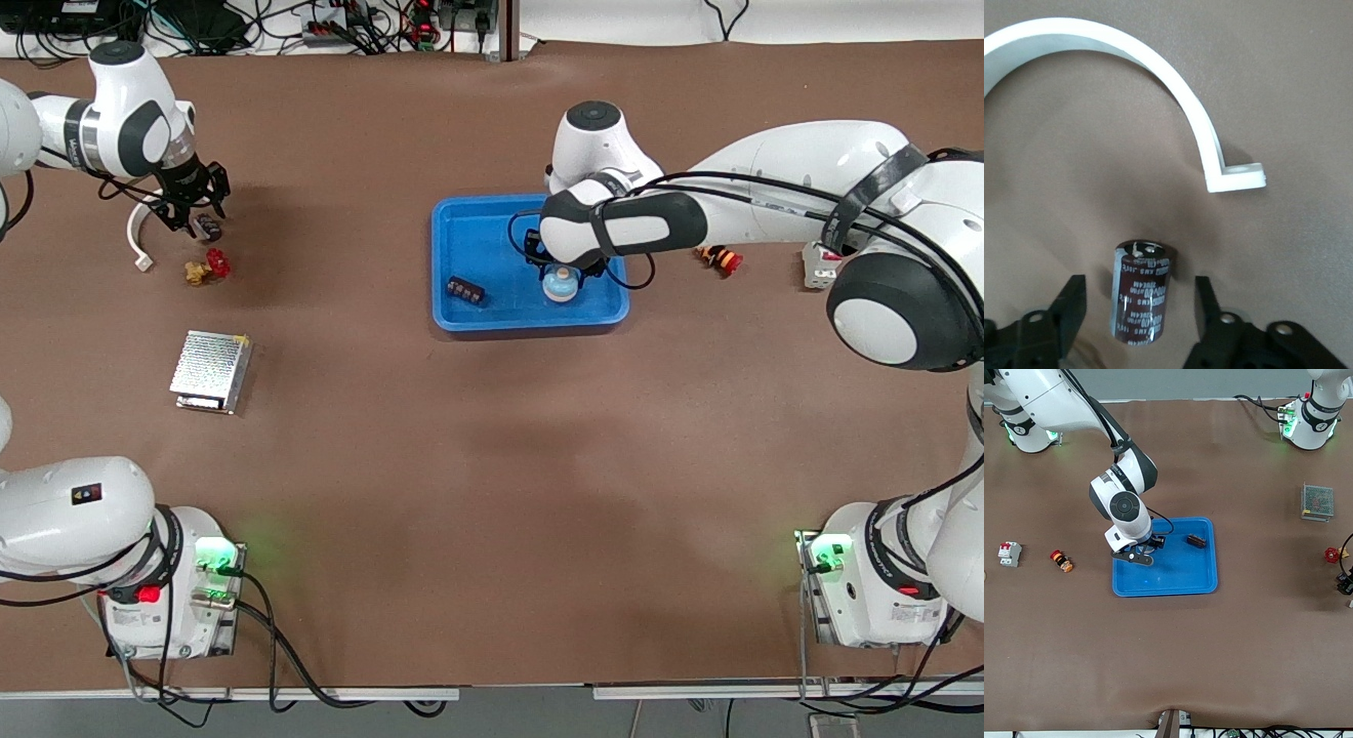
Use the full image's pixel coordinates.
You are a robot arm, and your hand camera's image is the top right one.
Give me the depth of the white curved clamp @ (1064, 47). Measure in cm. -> 15.2 cm.
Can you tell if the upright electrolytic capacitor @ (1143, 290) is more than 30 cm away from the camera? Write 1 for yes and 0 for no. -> 0
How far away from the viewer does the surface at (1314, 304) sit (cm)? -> 16.4 cm.
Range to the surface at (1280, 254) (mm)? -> 162 mm.
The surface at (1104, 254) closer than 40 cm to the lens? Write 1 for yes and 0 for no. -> 1
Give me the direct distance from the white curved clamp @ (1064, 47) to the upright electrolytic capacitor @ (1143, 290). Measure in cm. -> 12.9 cm.
